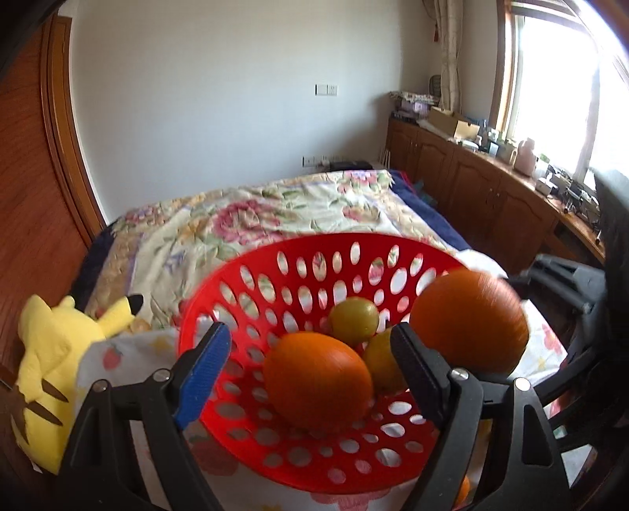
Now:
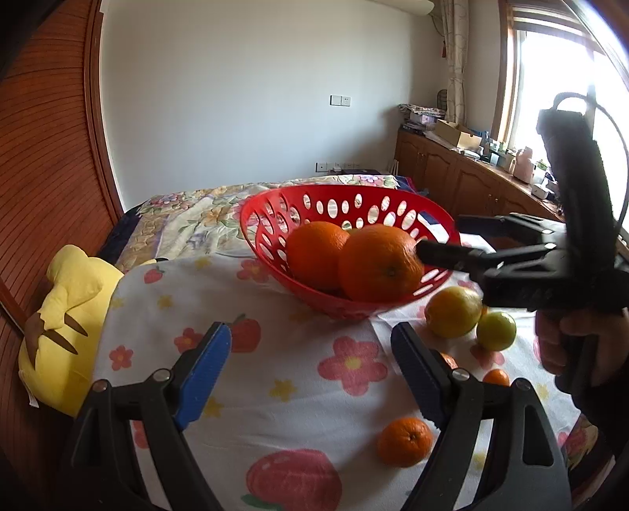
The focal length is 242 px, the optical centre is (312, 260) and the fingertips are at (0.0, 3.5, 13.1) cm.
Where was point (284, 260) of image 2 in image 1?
[258, 363]
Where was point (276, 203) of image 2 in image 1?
[238, 280]
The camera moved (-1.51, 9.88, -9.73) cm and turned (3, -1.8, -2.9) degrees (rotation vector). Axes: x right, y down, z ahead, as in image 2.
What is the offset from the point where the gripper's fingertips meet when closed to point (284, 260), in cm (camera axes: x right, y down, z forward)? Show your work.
Same point in image 1: (258, 363)
Lens distortion: small
Corrected for the turn = (258, 363) rotated by (-3, 1.8, 2.9) degrees = (259, 375)
Disparity in y = 375 - 260 = 115 px
Pixels from centre = 375 - 260 = 115 px
Depth = (focal length · move down - pixels from centre · move ahead) / disparity = (242 · 9.88 - 115 · (-9.73)) / 115 = (2390.96 - (-1118.95)) / 115 = 3509.91 / 115 = 30.5 cm
Right of the camera = (x - centre x) · depth / focal length = (284 - 312) · 30.5 / 242 = -3.5 cm
Down from the camera = (y - centre y) · depth / focal length = (260 - 260) · 30.5 / 242 = 0.0 cm
Offset = (right, down, depth) - fingertips = (-3.5, 0.0, 30.5) - (0.0, 3.5, 13.1) = (-3.5, -3.5, 17.4) cm
Would closing now pinch that exact spot? no
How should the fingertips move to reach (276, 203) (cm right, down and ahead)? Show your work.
Same point in image 1: (238, 280)
Lens distortion: small
Corrected for the turn = (238, 280) rotated by (-3, 1.8, 2.9) degrees = (245, 289)
Disparity in y = 289 - 203 = 86 px
Pixels from centre = 289 - 260 = 29 px
Depth = (focal length · move down - pixels from centre · move ahead) / disparity = (242 · 9.88 - 29 · (-9.73)) / 86 = (2390.96 - (-282.17)) / 86 = 2673.13 / 86 = 31.1 cm
Right of the camera ≈ -4.7 cm
Down from the camera ≈ -7.5 cm
Offset = (right, down, depth) - fingertips = (-4.7, -7.5, 31.1) - (0.0, 3.5, 13.1) = (-4.7, -11.0, 18.0) cm
Would closing now pinch that exact spot? no
